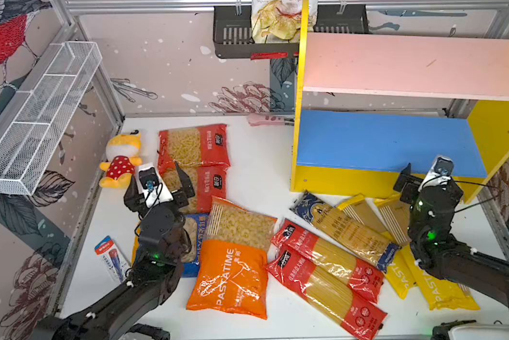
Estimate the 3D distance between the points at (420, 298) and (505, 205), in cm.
41.6
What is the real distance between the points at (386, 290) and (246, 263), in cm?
34.6
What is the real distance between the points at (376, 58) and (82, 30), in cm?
81.9
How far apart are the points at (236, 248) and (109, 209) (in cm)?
41.6
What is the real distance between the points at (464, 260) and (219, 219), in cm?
54.4
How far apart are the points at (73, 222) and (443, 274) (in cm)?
95.5
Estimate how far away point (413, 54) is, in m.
0.793
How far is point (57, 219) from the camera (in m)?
0.941
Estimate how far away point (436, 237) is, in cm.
69.4
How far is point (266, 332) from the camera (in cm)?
79.7
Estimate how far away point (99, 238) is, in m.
0.942
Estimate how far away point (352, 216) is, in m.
0.954
